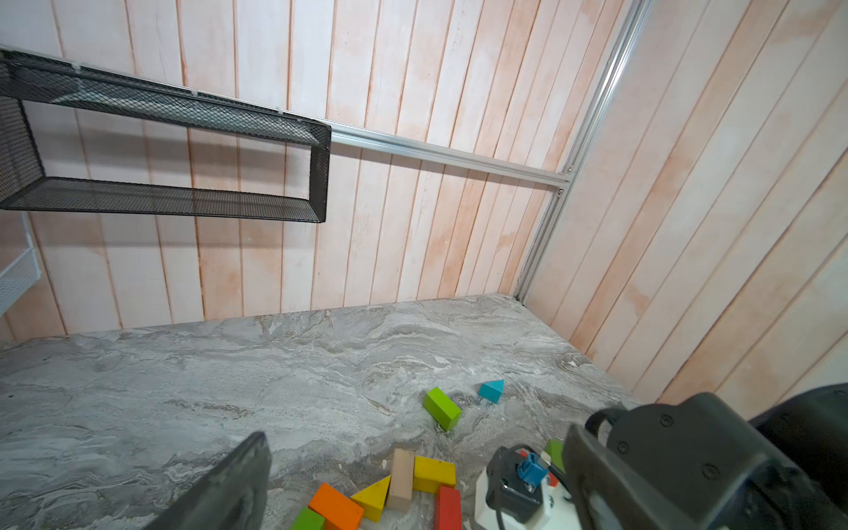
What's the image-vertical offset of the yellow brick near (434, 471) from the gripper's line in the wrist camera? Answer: 31.4 centimeters down.
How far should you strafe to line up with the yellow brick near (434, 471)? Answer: 2.4 centimeters right.
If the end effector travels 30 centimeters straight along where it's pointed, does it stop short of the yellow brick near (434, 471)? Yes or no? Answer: No.
